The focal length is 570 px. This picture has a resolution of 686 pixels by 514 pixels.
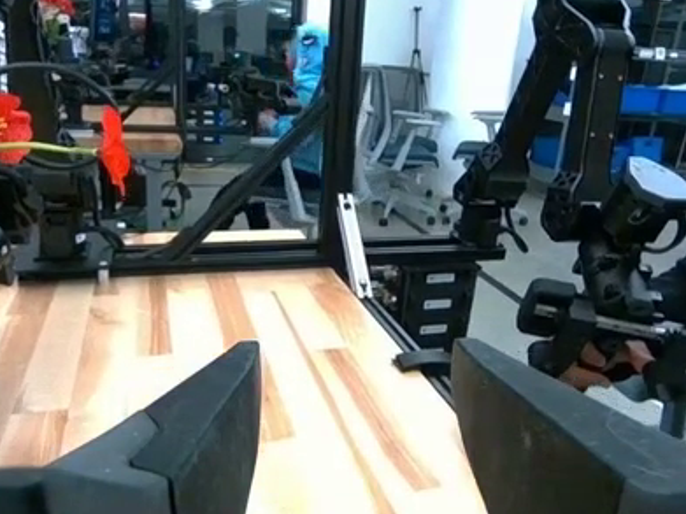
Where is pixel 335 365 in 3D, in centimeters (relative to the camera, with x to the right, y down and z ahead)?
(-0.8, 10.7, 55.7)

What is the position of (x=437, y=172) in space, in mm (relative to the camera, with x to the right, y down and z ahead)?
(650, -583, 3998)

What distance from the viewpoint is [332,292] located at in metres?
0.733

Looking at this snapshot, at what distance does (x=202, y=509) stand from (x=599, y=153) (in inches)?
23.45

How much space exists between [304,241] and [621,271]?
0.460 metres

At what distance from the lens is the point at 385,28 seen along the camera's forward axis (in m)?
4.431

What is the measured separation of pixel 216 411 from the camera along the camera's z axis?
7.3 centimetres

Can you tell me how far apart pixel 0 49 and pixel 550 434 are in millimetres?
552

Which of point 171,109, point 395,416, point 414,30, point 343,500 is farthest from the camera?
point 414,30

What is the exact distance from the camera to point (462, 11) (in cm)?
407.0

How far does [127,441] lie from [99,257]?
2.312 ft

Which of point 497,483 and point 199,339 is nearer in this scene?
point 497,483

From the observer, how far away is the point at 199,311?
25.62 inches

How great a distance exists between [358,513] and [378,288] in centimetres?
49.4

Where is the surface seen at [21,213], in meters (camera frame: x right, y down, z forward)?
(-0.269, -0.037, 0.459)

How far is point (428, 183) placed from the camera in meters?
3.984

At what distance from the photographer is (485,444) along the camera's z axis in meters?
0.092

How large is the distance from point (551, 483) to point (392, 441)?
398 mm

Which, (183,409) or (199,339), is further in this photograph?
(199,339)

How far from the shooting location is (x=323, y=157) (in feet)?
2.530

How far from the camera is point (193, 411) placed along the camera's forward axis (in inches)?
2.87

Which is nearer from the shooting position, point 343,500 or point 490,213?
point 343,500

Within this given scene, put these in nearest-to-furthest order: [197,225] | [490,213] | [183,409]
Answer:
[183,409] → [197,225] → [490,213]
